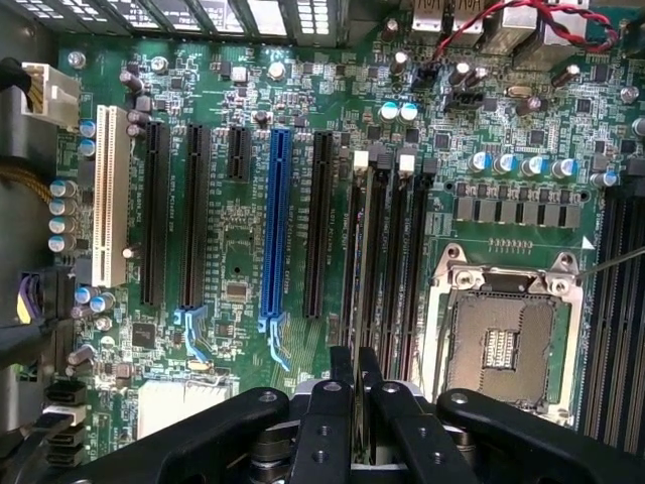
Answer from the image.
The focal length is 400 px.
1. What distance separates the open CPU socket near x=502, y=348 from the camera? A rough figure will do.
Roughly 20 cm.
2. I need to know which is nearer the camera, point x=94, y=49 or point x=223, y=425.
Point x=223, y=425, I think.
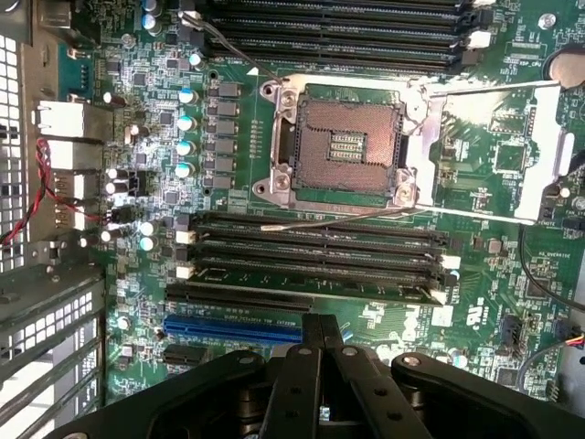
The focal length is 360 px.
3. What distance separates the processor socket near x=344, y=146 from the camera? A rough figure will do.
Roughly 20 cm.
